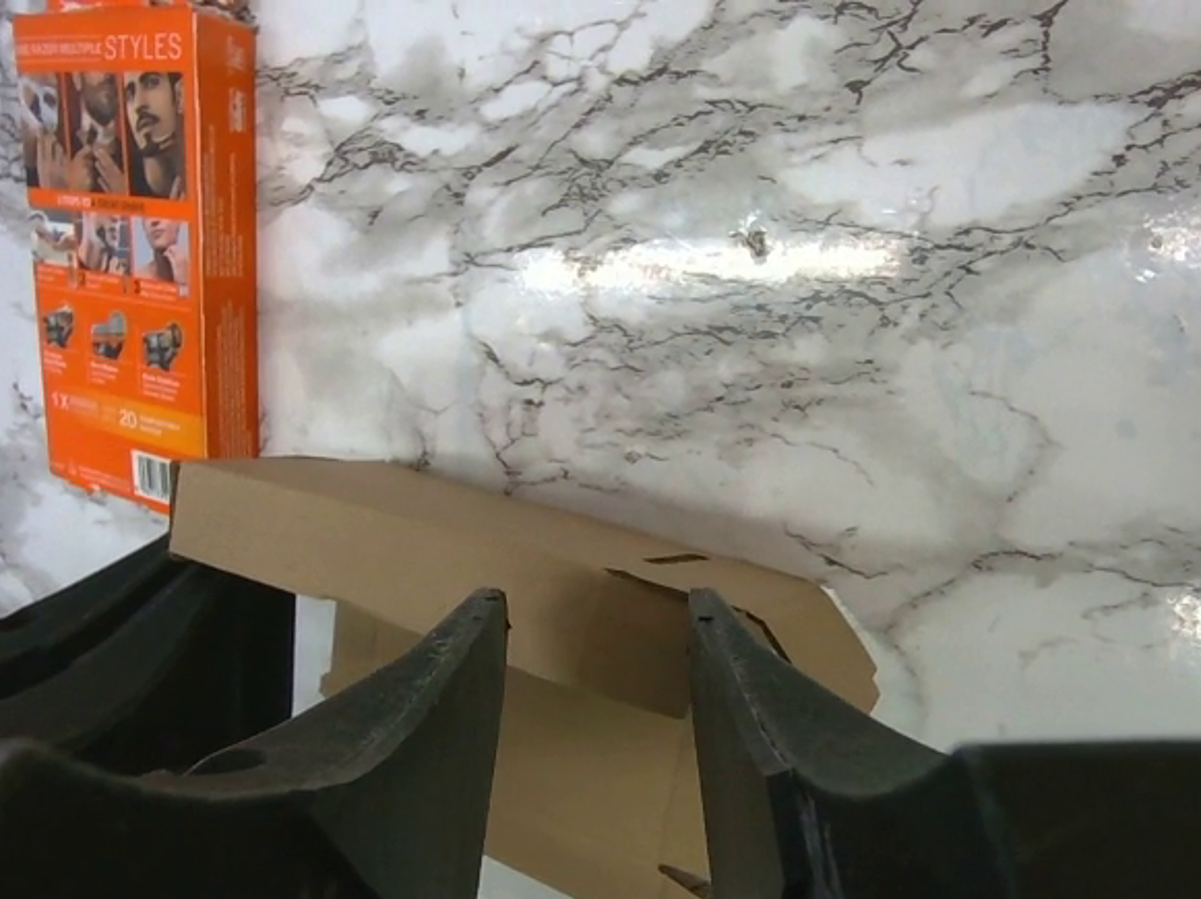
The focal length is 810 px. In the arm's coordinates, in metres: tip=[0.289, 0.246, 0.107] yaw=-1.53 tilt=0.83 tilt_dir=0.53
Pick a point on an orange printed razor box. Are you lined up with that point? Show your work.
Orange printed razor box: pixel (137, 98)
Going straight down, the gripper lands at: (635, 585)
Error right in the image ≈ -0.207 m
Error up in the image ≈ 0.136 m
Image right, in the arm's axes = (cos(yaw), sin(yaw)) = (cos(-1.53), sin(-1.53)) = (0.041, -0.999)
Image up, in the arm's axes = (-sin(yaw), cos(yaw)) = (0.999, 0.041)
Move = error right × image right + error up × image up = -0.207 × (0.041, -0.999) + 0.136 × (0.999, 0.041) = (0.127, 0.212) m
New position = tip + move = (0.289, 0.246) + (0.127, 0.212) = (0.416, 0.458) m
Distance to move = √(0.127² + 0.212²) = 0.247 m
Lined up (within 0.02 m)? 0.247 ≥ 0.02, so no
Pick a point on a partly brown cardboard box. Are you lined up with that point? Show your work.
Partly brown cardboard box: pixel (610, 825)
Going straight down, the gripper lands at: (635, 585)
Error right in the image ≈ -0.041 m
Error up in the image ≈ -0.097 m
Image right, in the arm's axes = (cos(yaw), sin(yaw)) = (cos(-1.53), sin(-1.53)) = (0.041, -0.999)
Image up, in the arm's axes = (-sin(yaw), cos(yaw)) = (0.999, 0.041)
Move = error right × image right + error up × image up = -0.041 × (0.041, -0.999) + (-0.097) × (0.999, 0.041) = (-0.099, 0.037) m
New position = tip + move = (0.289, 0.246) + (-0.099, 0.037) = (0.190, 0.283) m
Distance to move = √((-0.099)² + 0.037²) = 0.106 m
Lined up (within 0.02 m)? 0.106 ≥ 0.02, so no
